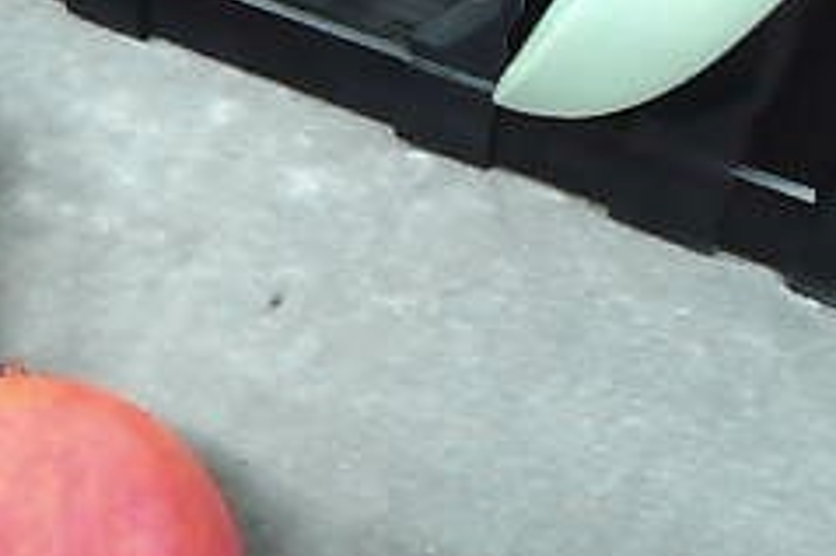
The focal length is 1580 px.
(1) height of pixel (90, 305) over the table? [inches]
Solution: 0.0 in
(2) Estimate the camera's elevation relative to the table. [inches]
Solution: 10.9 in
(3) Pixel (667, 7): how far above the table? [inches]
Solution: 3.8 in
